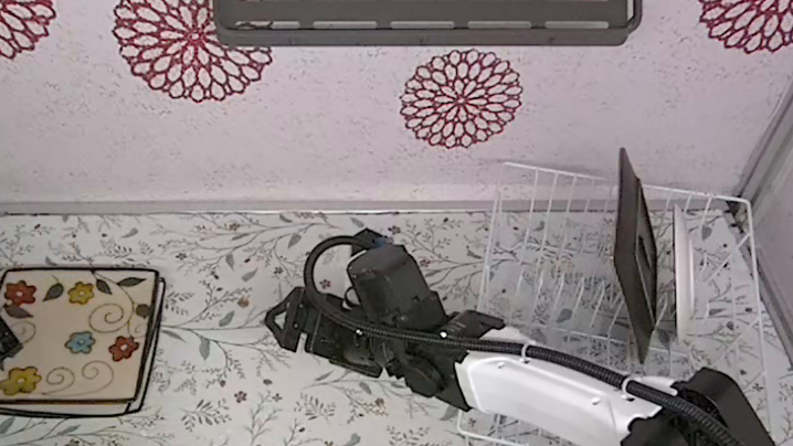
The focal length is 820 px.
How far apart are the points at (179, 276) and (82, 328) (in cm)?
16.1
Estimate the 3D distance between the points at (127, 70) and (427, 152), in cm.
44.5
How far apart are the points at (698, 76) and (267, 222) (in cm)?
63.3
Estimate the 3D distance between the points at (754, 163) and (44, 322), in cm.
103.5
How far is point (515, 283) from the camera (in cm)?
114.9
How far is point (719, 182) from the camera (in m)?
1.257
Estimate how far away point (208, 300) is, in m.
1.123
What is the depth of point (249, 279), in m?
1.154
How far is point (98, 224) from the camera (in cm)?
121.0
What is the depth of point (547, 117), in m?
1.173
